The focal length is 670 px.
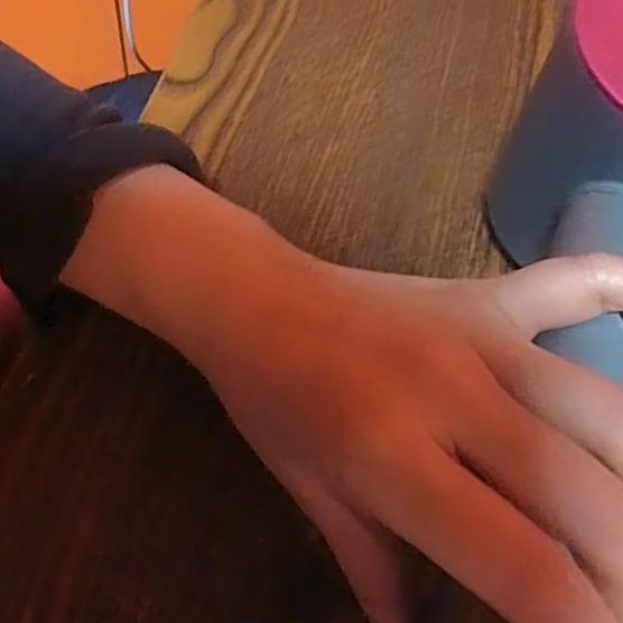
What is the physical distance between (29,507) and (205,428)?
60 mm

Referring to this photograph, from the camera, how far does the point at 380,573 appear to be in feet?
0.575

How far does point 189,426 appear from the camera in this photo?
0.223 m

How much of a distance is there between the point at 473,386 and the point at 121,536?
0.117m

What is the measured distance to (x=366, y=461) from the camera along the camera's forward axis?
0.489 ft

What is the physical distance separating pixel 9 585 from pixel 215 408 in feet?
0.268

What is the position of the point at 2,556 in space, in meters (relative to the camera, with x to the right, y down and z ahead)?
(-0.093, 0.073, 0.193)

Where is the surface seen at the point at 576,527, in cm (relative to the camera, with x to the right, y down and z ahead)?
(4.8, 4.0, 14.2)

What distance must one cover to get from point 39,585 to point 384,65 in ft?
0.816

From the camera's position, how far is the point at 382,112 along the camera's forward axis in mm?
293

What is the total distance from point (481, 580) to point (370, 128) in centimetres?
19.6

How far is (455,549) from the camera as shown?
143 mm

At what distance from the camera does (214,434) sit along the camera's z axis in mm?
223

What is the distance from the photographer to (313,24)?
0.313m

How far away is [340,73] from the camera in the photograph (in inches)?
11.85

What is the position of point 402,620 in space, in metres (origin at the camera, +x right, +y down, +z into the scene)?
(0.019, 0.072, 0.172)

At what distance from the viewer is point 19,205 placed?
216 millimetres

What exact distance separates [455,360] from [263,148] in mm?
151
